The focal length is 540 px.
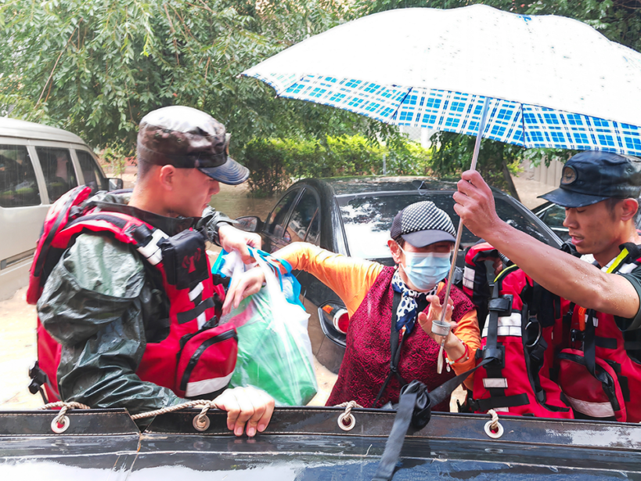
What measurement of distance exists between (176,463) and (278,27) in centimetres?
910

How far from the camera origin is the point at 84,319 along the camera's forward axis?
1.38 metres

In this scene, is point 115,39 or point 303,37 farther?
point 303,37

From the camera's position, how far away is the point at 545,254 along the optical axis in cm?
148

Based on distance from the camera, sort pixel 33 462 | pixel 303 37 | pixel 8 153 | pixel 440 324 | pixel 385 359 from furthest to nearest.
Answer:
1. pixel 303 37
2. pixel 8 153
3. pixel 385 359
4. pixel 440 324
5. pixel 33 462

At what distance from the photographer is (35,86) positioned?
828cm

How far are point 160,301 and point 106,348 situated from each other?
0.23m

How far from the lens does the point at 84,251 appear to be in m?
1.46

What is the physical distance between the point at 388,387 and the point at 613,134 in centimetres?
132

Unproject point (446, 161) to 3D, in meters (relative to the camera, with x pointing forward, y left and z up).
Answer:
(8.09, -1.89, 1.18)

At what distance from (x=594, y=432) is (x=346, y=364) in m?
1.13

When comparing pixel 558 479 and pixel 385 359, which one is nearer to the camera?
pixel 558 479

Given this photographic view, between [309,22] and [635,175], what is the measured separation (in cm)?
822

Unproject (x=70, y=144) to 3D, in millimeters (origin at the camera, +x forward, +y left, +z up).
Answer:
(7234, 3314, 1270)

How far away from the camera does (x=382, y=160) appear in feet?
40.0

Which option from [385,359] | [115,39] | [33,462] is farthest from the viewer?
[115,39]

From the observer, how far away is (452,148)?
769cm

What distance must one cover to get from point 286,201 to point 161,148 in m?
3.80

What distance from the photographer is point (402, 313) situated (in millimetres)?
2166

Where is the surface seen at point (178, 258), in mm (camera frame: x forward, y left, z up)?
(1565, 409, -53)

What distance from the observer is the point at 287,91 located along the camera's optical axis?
2.28 meters

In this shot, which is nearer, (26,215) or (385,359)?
(385,359)

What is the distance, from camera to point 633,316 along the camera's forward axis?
152cm
